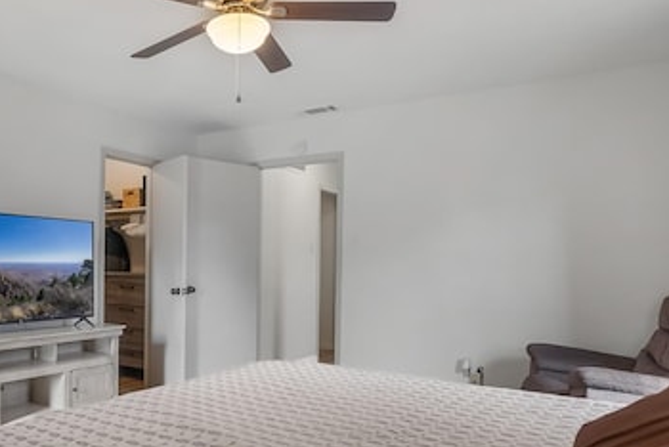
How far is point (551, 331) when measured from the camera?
4.12 metres

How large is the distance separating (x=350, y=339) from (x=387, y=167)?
143 cm

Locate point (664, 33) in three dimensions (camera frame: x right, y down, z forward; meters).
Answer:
(1.69, -0.99, 3.49)

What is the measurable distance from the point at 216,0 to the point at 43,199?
230 cm

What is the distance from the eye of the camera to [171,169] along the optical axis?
475cm

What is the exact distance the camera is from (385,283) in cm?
464

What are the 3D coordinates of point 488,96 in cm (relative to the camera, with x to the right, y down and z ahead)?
(105, -89, 441)

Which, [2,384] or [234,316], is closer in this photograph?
[2,384]

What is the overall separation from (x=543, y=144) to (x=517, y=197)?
0.39 m

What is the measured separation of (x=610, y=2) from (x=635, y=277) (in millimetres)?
1747

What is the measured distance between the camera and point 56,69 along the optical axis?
346cm

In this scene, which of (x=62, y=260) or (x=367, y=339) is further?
(x=367, y=339)

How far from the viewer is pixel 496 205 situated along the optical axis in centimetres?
434

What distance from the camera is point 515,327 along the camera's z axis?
421 cm

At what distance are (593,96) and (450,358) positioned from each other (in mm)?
1997

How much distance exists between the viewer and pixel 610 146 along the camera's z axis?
13.4 feet

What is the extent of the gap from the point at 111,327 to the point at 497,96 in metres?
3.22

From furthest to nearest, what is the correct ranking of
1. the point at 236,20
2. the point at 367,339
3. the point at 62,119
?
the point at 367,339 > the point at 62,119 > the point at 236,20

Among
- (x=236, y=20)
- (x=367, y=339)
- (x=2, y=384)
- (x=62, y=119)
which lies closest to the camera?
(x=236, y=20)

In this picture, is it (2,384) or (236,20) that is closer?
(236,20)

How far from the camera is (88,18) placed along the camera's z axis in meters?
2.75

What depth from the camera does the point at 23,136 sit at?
3.65 meters

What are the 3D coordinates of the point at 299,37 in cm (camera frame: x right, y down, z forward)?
(-22, -102, 323)
